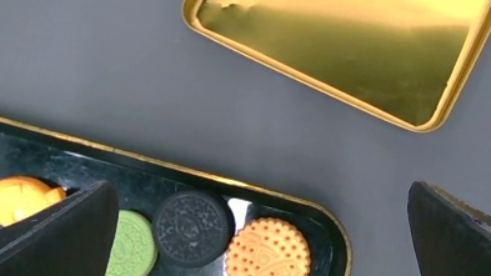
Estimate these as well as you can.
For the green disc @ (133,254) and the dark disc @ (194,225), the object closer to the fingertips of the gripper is the dark disc.
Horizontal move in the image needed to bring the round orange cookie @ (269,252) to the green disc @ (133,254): left.
